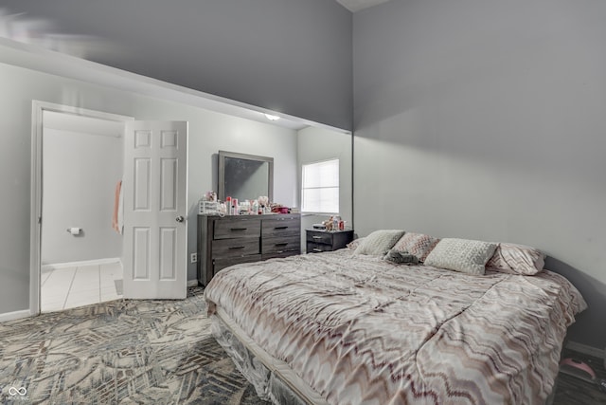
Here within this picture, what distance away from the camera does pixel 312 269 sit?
7.50 ft

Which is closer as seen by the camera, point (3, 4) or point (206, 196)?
point (3, 4)

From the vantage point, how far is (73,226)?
17.3 ft

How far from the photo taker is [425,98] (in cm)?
325

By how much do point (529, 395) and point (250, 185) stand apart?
13.6 ft

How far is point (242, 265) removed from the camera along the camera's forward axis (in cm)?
240

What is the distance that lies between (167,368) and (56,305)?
217 centimetres

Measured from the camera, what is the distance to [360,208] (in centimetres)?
393

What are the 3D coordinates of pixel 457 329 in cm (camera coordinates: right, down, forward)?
(66, 54, 122)

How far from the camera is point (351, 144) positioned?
406 centimetres

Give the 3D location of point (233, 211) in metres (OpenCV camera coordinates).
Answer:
(-1.02, 0.14, 4.22)

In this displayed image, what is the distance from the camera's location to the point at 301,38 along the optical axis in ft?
11.3

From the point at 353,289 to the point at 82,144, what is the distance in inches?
232

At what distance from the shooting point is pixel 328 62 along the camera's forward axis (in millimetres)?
3742

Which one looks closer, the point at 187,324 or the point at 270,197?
the point at 187,324

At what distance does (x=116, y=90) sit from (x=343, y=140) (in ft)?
10.1

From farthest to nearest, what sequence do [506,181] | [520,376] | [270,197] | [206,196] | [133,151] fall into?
[270,197], [206,196], [133,151], [506,181], [520,376]

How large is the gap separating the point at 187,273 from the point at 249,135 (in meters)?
2.34

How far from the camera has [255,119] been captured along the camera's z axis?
4699mm

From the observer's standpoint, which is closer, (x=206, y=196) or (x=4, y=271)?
(x=4, y=271)

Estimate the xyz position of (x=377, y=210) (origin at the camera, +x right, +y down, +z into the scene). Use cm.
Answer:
(96, 10, 372)

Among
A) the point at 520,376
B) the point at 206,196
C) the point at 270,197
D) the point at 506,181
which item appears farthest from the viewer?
the point at 270,197

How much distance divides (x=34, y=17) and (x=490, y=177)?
379cm
